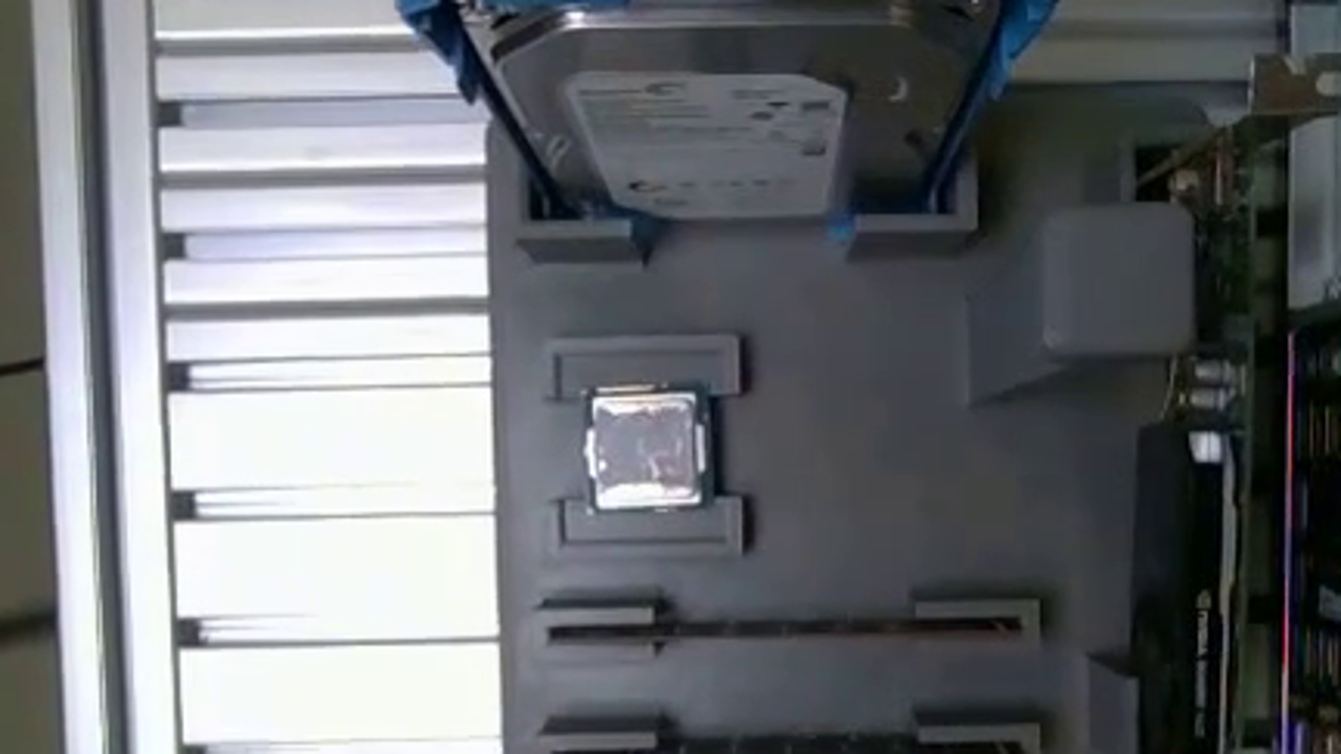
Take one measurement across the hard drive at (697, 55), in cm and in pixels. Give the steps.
Physical span ~ 11.2 cm
Edges: (439, 55), (1016, 55)
Span in the image = 1016 - 439 = 577 px
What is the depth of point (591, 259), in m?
0.353
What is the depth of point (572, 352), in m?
0.354
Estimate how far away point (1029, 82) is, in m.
0.369
